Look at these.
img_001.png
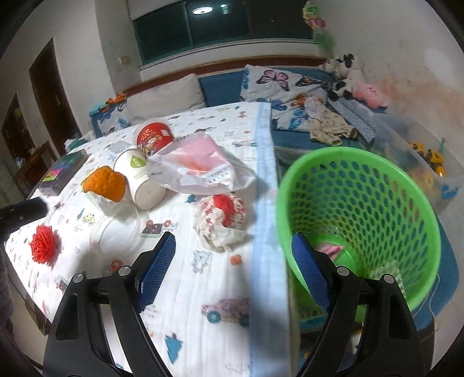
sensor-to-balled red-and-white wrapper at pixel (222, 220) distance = 0.166 meters
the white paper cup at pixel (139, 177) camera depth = 0.220 meters
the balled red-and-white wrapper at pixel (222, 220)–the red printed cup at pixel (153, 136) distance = 0.208 meters
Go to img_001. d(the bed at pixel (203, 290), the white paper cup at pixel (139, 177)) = 0.165 meters
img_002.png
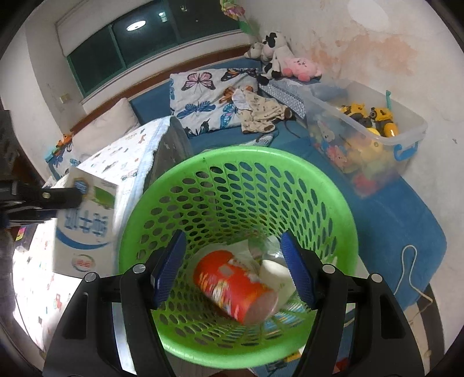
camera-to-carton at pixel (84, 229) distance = 0.120 meters
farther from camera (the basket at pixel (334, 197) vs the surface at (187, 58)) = The surface at (187, 58)
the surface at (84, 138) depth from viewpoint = 0.962 meters
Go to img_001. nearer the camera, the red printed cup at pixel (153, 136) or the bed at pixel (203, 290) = The bed
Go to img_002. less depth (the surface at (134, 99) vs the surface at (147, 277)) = The surface at (147, 277)
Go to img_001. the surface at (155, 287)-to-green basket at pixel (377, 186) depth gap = 0.178 meters
